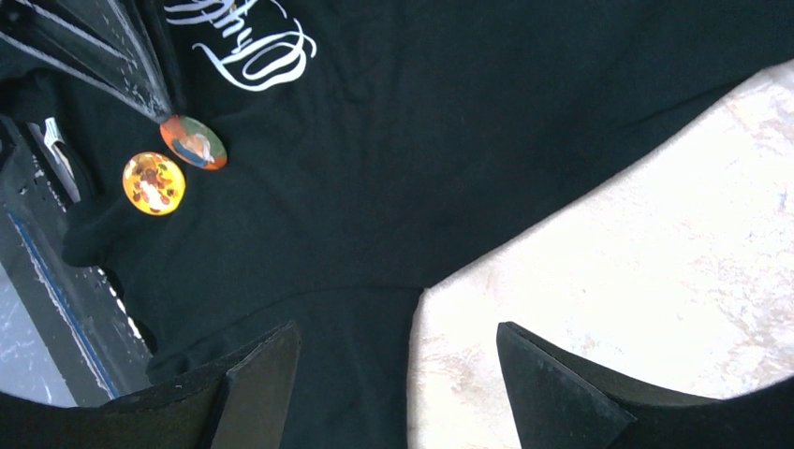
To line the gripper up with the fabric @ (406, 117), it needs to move 0.005m to the right.
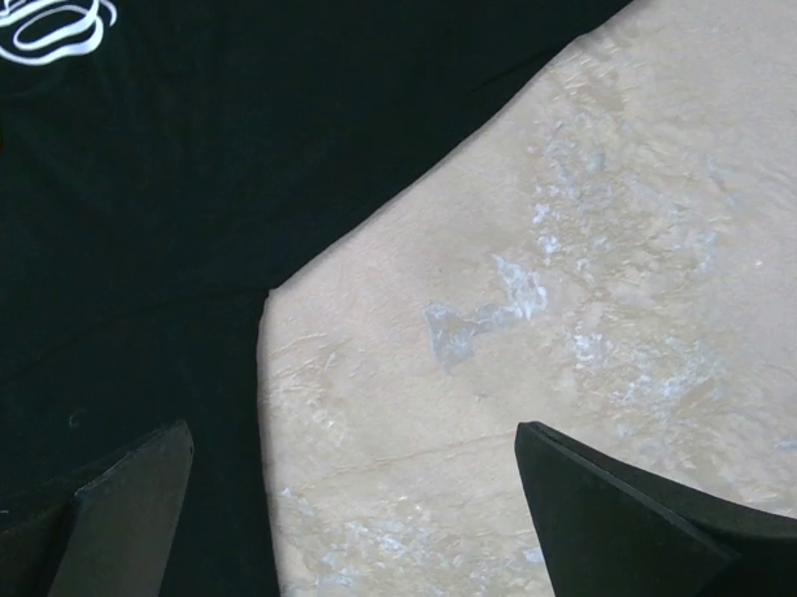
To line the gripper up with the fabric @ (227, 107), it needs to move 0.057m to the left.
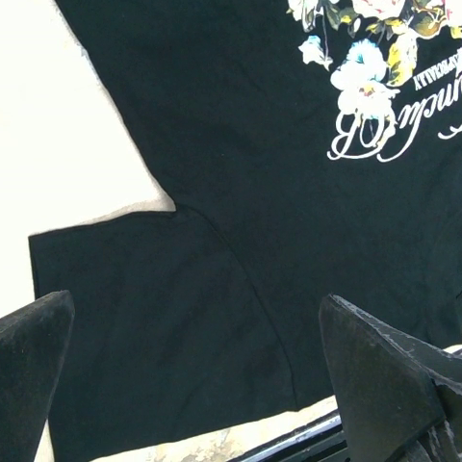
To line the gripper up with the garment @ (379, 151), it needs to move 0.144m to the right.
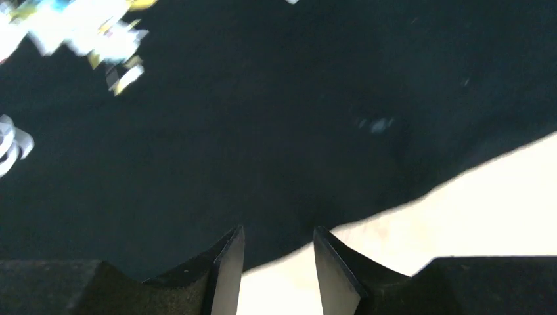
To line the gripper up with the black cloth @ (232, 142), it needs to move 0.030m to the left.
